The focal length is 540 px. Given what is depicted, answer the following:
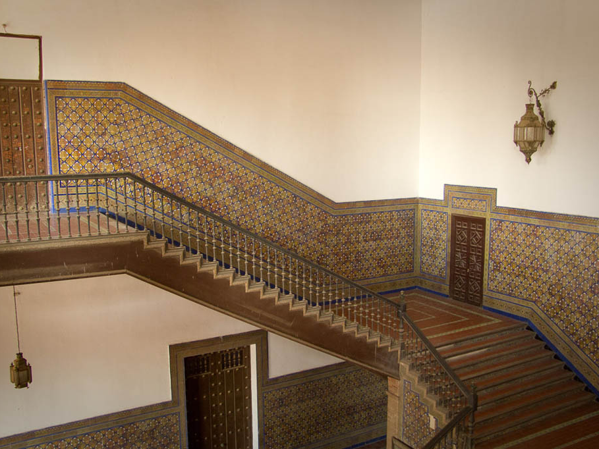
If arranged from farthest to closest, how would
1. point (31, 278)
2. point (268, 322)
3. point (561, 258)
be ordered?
point (561, 258) > point (268, 322) > point (31, 278)

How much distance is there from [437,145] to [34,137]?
549 centimetres

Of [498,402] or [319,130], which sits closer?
[498,402]

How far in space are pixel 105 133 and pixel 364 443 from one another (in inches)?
214

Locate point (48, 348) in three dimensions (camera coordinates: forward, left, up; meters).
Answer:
(5.66, 2.68, -1.32)

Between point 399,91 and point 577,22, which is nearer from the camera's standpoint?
point 577,22

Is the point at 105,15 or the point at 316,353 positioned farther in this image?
the point at 316,353

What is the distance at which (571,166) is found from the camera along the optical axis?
633 cm

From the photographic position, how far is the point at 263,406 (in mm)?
6921

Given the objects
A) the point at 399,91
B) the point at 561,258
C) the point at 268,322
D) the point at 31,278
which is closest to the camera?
the point at 31,278

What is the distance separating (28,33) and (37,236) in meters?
2.40

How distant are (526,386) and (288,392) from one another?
2908 mm

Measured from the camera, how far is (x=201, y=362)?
21.8ft

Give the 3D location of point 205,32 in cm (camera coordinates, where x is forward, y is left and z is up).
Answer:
(638, 113, 229)

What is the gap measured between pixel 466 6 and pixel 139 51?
447 cm

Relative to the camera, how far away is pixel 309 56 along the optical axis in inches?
283

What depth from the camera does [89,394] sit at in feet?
19.4

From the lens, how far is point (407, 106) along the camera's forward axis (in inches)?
323

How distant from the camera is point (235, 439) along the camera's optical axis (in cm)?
695

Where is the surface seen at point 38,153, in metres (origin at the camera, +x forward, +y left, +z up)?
(5.78, 2.84, 0.77)

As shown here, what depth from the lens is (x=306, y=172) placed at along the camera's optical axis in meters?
7.32

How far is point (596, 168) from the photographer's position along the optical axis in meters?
6.08

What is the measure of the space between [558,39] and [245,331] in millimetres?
5122
